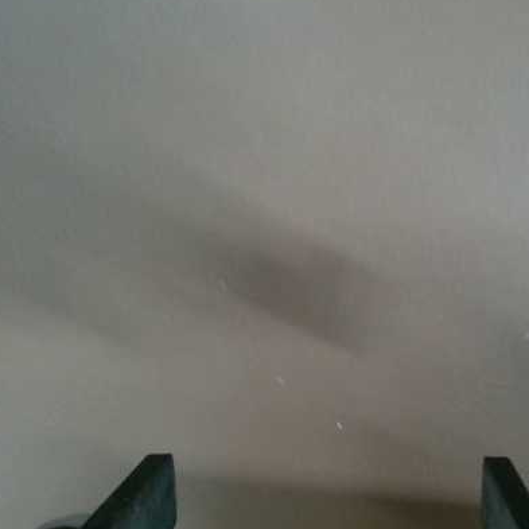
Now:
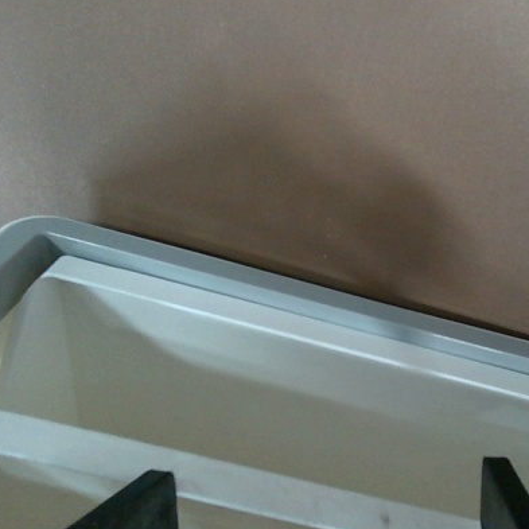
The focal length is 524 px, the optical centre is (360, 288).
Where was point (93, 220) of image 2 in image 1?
out of view
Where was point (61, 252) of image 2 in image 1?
out of view
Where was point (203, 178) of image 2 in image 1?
out of view
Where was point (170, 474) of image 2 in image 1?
on the gripper
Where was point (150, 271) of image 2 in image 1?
out of view
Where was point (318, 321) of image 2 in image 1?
out of view
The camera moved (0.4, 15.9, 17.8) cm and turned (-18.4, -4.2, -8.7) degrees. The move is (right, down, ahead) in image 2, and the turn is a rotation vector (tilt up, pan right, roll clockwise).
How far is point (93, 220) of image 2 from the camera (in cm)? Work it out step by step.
Same point in image 1: out of view, so can't triangulate
Estimated depth ≈ 20.8 cm
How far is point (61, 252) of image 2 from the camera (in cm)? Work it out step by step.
Same point in image 1: out of view, so can't triangulate
Estimated depth ≈ 19.4 cm
